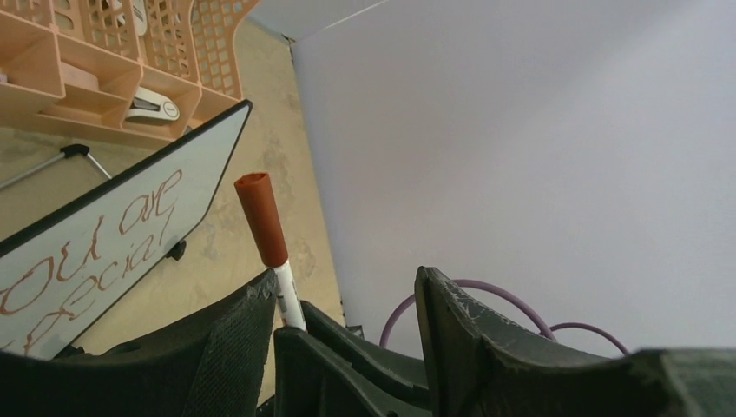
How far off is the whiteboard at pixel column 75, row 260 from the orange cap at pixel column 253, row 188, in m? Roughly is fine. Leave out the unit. 0.21
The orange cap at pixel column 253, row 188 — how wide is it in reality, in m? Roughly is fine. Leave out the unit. 0.01
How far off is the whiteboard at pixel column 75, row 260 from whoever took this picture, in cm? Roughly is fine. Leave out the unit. 26
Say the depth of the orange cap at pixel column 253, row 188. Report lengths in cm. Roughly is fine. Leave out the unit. 13
